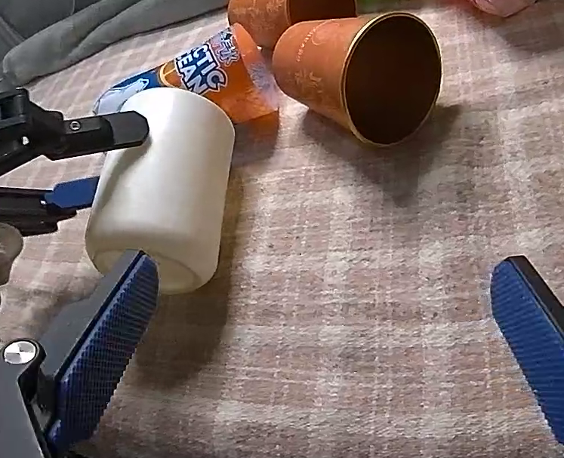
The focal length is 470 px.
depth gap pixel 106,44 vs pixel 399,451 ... 0.35 m
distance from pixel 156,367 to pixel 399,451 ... 0.13 m
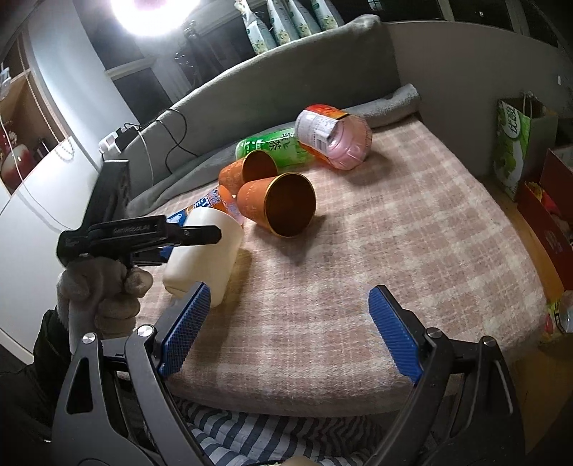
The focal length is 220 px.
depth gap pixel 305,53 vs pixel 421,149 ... 0.05 m
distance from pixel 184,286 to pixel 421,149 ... 0.34 m
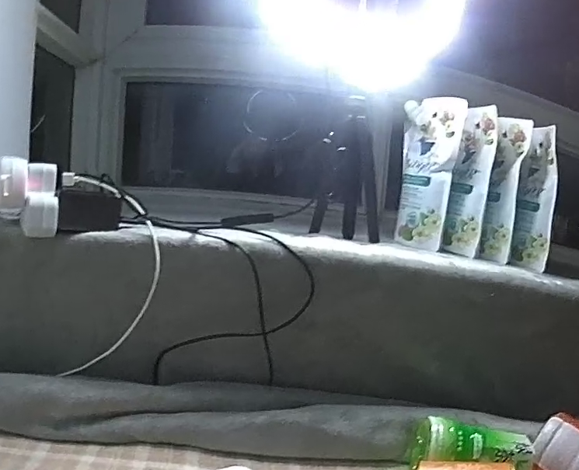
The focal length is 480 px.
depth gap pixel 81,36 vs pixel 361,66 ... 0.51 m
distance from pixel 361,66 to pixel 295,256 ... 0.25 m
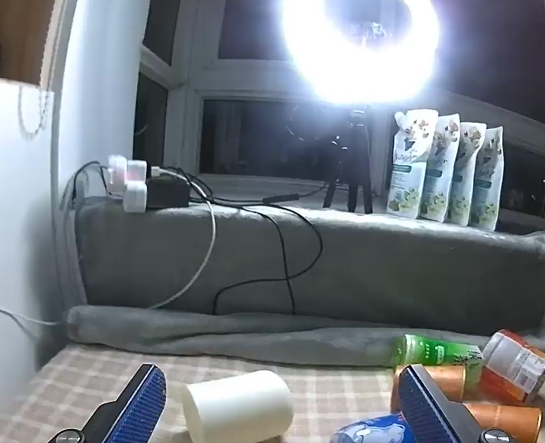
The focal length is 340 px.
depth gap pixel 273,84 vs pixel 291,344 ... 0.72 m
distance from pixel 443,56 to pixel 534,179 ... 0.67 m
